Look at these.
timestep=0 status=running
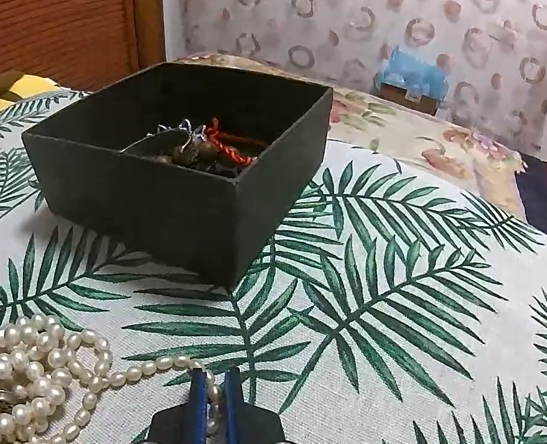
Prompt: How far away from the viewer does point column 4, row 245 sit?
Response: about 6.5 in

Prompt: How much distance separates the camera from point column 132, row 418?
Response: about 4.2 in

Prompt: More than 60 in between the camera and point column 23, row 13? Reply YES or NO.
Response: NO

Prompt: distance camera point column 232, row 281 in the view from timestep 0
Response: about 6.0 in

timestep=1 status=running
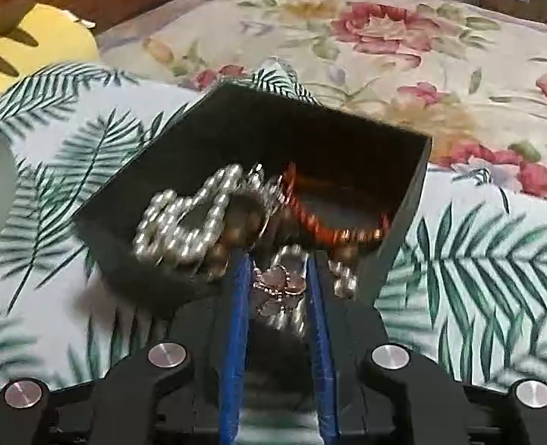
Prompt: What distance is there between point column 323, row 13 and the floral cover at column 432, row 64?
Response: about 13.6 in

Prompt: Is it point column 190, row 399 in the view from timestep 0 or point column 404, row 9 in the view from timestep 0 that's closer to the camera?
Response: point column 190, row 399 in the view from timestep 0

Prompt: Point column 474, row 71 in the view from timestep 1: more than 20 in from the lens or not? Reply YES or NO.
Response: YES

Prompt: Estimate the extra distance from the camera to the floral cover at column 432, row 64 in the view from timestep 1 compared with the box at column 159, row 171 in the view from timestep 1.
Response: about 27.2 in

